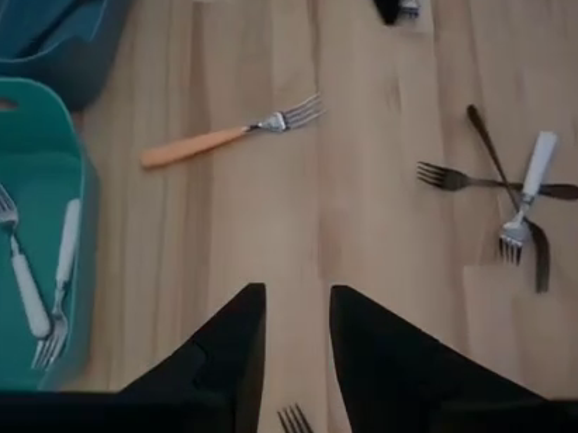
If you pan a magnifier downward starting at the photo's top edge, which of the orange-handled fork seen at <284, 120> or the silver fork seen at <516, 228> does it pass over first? the orange-handled fork
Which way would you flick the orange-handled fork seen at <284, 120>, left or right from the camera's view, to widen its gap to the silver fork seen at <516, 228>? left
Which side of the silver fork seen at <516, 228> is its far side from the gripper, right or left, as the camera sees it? right
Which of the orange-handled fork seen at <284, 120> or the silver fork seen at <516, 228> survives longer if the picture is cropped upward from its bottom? the orange-handled fork
